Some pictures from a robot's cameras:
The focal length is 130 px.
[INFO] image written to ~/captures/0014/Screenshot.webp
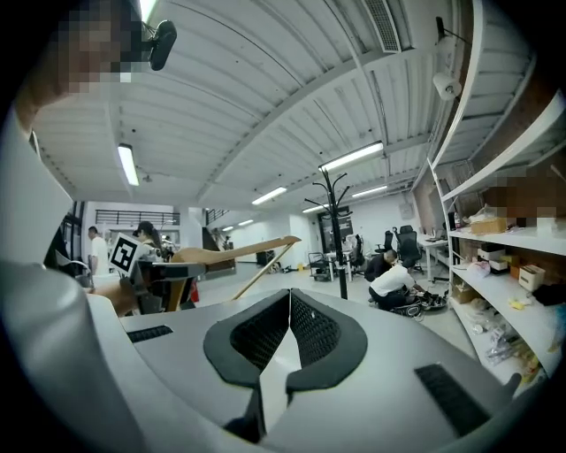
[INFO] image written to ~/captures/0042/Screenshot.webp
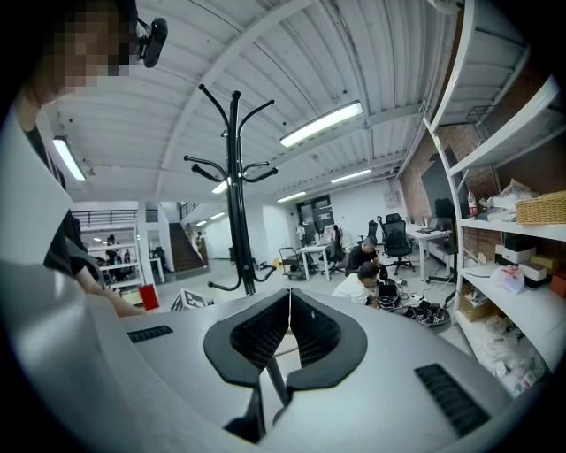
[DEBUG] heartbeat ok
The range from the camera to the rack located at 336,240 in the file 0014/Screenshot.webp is 0.93 meters.
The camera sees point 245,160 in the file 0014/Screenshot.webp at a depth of 2.44 meters.
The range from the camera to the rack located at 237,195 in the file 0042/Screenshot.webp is 0.38 meters.
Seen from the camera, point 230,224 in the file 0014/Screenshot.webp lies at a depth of 5.44 meters.
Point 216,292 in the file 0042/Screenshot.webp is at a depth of 2.83 meters.
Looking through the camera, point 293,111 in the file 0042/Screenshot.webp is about 1.63 meters away.
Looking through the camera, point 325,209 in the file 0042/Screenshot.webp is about 4.72 meters away.
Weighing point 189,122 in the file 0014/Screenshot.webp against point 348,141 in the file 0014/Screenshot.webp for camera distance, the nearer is point 189,122 in the file 0014/Screenshot.webp.
